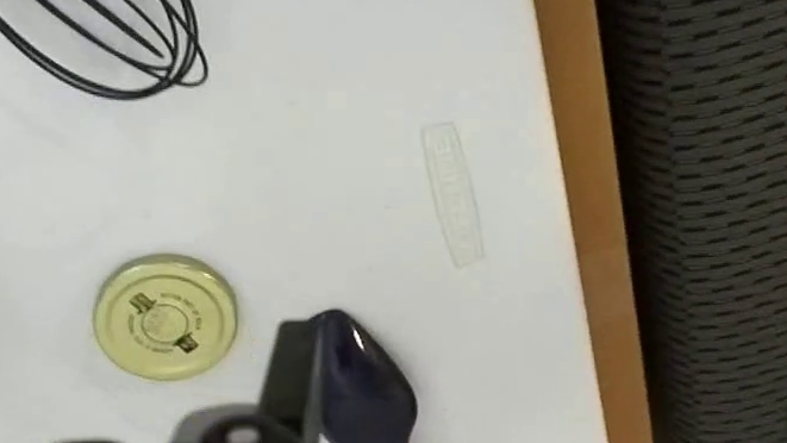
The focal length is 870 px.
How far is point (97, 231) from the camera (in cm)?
39.3
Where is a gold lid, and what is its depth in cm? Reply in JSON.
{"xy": [168, 316], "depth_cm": 41.1}
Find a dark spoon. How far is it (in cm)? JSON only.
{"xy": [369, 405], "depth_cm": 44.0}
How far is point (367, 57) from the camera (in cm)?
37.4
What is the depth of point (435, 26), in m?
0.372
